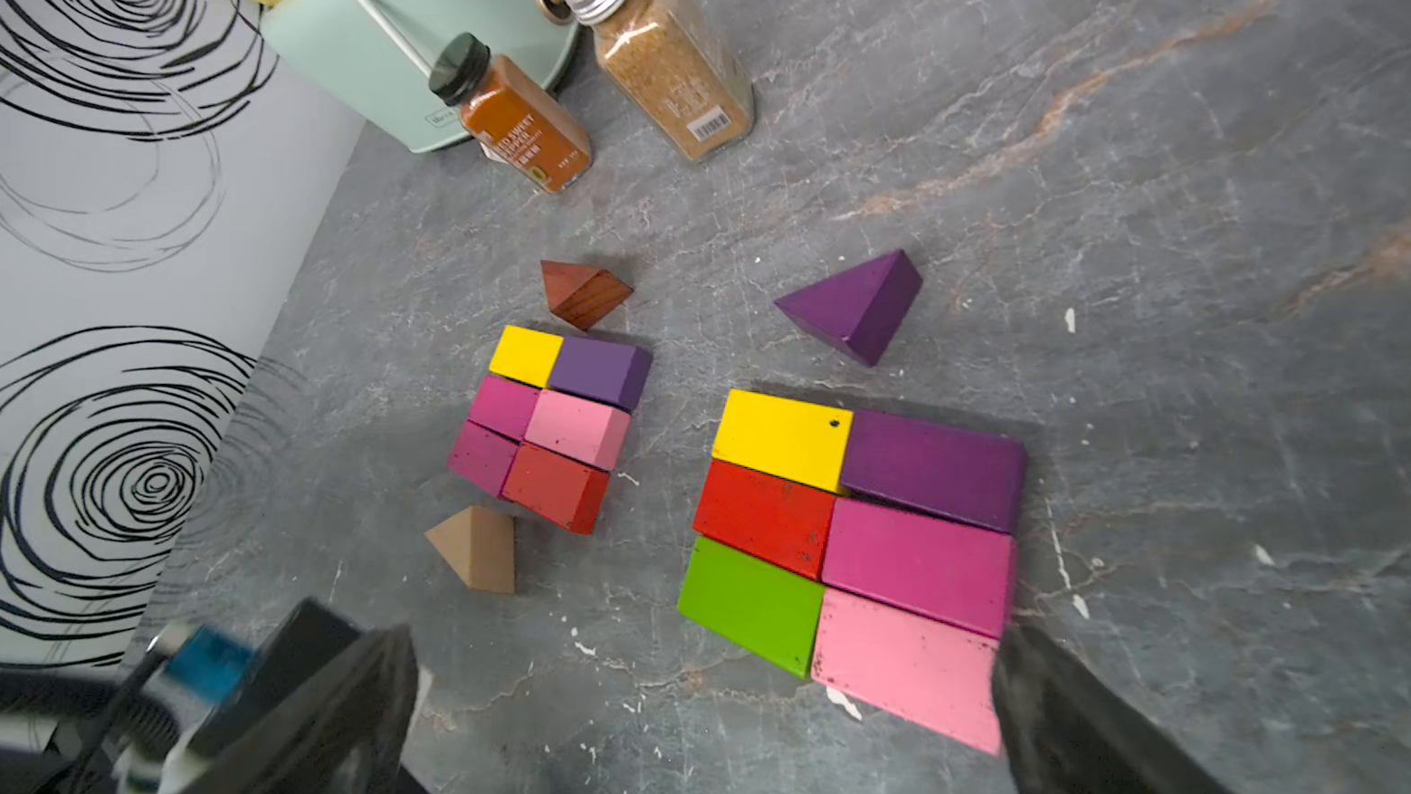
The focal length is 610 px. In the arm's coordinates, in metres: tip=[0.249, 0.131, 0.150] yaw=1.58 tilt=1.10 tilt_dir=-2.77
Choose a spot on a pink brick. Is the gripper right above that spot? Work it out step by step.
Pink brick: at (894, 658)
Spot straight below the gripper: (948, 674)
Error right in the picture ~ -0.016 m
Error up in the picture ~ 0.004 m
Picture right, in the arm's axes = (cos(yaw), sin(yaw)) = (cos(1.58), sin(1.58)) = (-0.009, 1.000)
Picture up, in the arm's axes = (-sin(yaw), cos(yaw)) = (-1.000, -0.009)
Move = error right * picture right + error up * picture up = -0.016 * (-0.009, 1.000) + 0.004 * (-1.000, -0.009) = (-0.004, -0.016) m
Goal = tip + move = (0.249, 0.131) + (-0.004, -0.016) = (0.245, 0.115) m
Length of the move = sqrt((-0.004)**2 + (-0.016)**2) = 0.016 m
Lined up (within 0.02 m)? 0.016 < 0.02, so yes
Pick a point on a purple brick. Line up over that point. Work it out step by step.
Purple brick: at (936, 469)
Spot straight below the gripper: (948, 674)
Error right in the picture ~ 0.008 m
Error up in the picture ~ 0.059 m
Picture right, in the arm's axes = (cos(yaw), sin(yaw)) = (cos(1.58), sin(1.58)) = (-0.009, 1.000)
Picture up, in the arm's axes = (-sin(yaw), cos(yaw)) = (-1.000, -0.009)
Move = error right * picture right + error up * picture up = 0.008 * (-0.009, 1.000) + 0.059 * (-1.000, -0.009) = (-0.059, 0.007) m
Goal = tip + move = (0.249, 0.131) + (-0.059, 0.007) = (0.190, 0.138) m
Length of the move = sqrt((-0.059)**2 + 0.007**2) = 0.059 m
Lined up already (within 0.02 m)? 0.059 >= 0.02, so no
